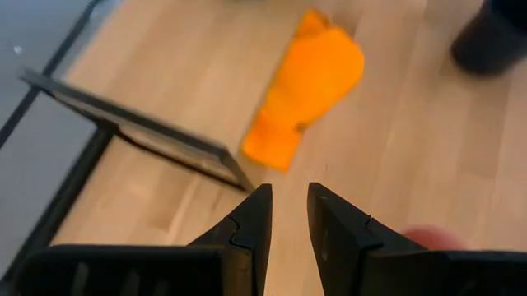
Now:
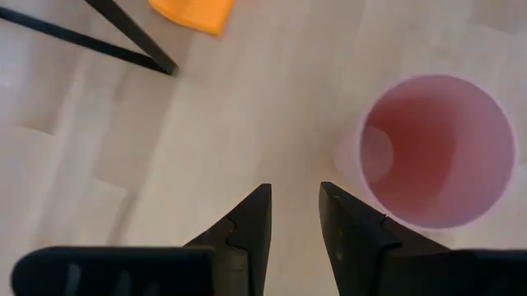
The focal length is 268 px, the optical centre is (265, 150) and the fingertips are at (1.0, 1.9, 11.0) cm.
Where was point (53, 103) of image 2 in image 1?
[171, 209]
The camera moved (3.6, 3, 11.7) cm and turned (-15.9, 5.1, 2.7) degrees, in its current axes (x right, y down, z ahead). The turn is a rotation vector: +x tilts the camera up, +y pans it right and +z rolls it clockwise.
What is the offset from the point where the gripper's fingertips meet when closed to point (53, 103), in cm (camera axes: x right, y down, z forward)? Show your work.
Match in image 1: (171, 209)
Lens distortion: small
Corrected for the turn = (171, 209) rotated by (15.9, -5.1, -2.7) degrees = (147, 139)
Disparity in x = 147 - 53 = 94 px
Pixels from centre = 147 - 265 = -118 px
Depth = (focal length * move right - pixels from centre * move ahead) / disparity = (268 * 3.6 - (-118) * 11.7) / 94 = (964.8 - (-1380.6)) / 94 = 2345.4 / 94 = 25.0 cm
Right of the camera ~ -20.1 cm
Down from the camera ~ -4.5 cm
From the fingertips = (right, down, depth) - fingertips = (-20.1, -4.5, 25.0) - (1.0, 1.9, 11.0) = (-21.1, -6.4, 14.0) cm
Between the fingers? no
